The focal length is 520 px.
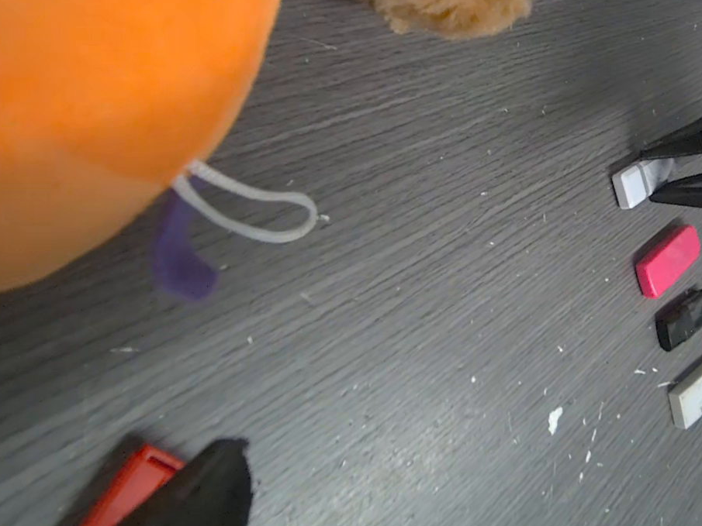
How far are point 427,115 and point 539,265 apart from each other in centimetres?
8.1

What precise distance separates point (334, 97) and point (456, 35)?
0.048m

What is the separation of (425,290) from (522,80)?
0.334ft

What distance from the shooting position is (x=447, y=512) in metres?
0.198

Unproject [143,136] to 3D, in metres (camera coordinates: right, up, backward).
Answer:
(-0.030, 0.019, -0.089)

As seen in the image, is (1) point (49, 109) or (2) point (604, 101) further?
(2) point (604, 101)

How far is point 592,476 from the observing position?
0.232 meters

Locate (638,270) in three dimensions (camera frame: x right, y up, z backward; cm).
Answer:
(14.9, -0.6, -24.7)

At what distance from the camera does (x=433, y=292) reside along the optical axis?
0.197 metres

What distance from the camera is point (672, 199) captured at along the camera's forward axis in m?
0.240

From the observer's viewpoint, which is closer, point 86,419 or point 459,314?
point 86,419

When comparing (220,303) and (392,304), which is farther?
(392,304)

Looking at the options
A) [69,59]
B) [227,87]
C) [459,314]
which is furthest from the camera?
[459,314]

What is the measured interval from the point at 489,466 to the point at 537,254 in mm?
82

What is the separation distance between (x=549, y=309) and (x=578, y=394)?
0.132 feet

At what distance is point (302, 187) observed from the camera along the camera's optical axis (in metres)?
0.175

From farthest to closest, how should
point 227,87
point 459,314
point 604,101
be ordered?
1. point 604,101
2. point 459,314
3. point 227,87

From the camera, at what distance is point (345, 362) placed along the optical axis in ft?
0.595

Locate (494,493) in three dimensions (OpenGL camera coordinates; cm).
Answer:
(5.7, -8.3, -20.8)

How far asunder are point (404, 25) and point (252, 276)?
0.085m

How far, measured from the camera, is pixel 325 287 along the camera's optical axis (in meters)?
0.179

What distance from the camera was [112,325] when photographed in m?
0.155

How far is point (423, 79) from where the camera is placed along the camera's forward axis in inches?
7.69
